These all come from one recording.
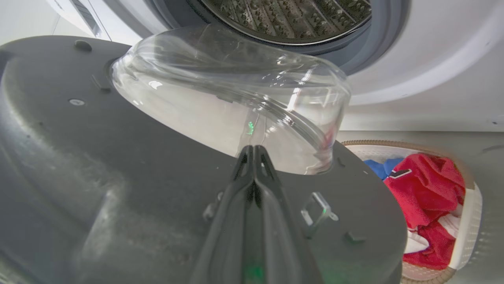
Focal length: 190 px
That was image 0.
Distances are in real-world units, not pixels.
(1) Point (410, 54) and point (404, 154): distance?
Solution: 232 millimeters
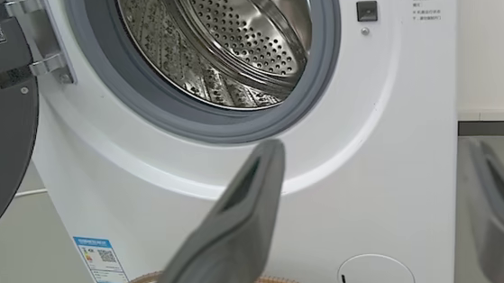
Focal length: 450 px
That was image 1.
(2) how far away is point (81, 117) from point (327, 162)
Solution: 350 millimeters
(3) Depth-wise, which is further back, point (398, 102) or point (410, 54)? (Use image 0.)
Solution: point (398, 102)
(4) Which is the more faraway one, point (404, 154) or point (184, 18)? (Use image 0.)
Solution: point (404, 154)
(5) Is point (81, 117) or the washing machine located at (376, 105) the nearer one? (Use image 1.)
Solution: the washing machine located at (376, 105)
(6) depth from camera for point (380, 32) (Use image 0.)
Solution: 216 millimeters
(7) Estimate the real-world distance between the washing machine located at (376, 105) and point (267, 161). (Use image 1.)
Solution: 427 millimeters
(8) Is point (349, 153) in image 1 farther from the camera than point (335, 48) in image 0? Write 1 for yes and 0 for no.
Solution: 1
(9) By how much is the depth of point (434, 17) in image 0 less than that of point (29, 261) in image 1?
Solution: 868 millimeters
